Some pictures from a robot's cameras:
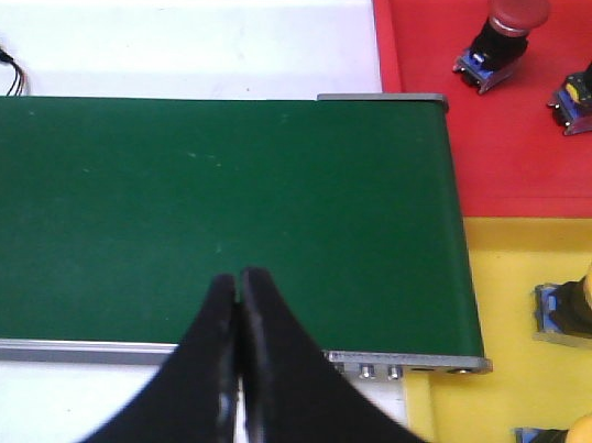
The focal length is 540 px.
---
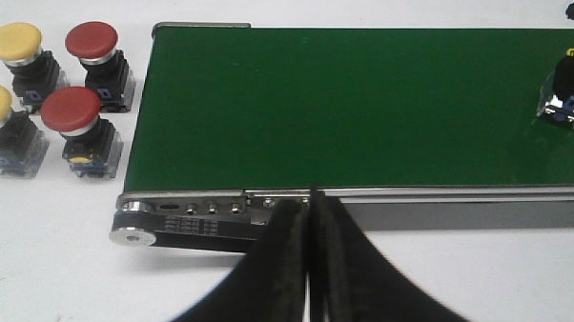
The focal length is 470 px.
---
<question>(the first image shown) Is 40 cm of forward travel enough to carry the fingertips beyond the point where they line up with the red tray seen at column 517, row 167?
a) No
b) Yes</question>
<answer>b) Yes</answer>
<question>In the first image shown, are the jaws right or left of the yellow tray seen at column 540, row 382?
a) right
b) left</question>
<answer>b) left</answer>
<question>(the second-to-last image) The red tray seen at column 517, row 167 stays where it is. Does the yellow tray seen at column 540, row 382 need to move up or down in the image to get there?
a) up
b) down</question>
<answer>a) up</answer>
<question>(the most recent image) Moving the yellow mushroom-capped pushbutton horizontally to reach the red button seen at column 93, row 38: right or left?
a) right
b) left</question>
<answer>a) right</answer>
